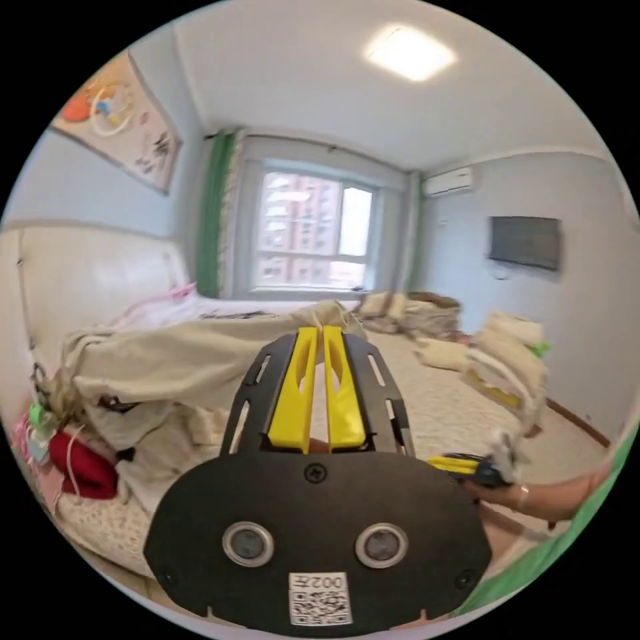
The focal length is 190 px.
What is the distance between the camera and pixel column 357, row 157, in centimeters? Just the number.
207.4

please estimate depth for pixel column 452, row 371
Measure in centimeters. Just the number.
72.1

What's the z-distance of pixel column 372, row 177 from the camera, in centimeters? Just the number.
223.3

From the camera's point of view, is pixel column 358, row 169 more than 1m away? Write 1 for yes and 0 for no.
1

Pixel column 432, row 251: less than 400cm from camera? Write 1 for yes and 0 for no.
1

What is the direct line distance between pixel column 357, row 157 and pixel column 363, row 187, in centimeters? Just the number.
48.3

